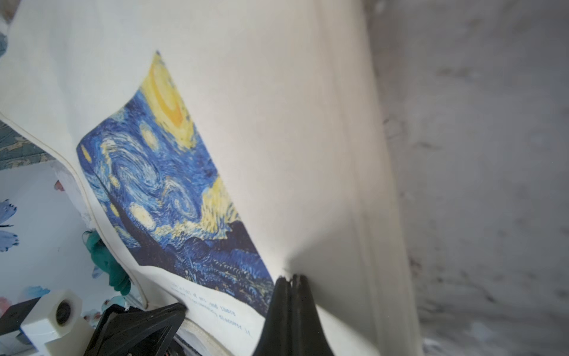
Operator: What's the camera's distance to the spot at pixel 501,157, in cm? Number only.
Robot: 4.7
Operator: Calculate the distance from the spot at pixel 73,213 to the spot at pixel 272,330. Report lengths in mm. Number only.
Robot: 764
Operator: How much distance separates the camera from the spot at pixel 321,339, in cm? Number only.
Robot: 6.0
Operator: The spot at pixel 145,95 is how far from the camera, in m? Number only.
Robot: 0.095
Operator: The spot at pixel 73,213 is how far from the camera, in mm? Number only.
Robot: 551
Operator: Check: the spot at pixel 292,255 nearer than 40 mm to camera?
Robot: no
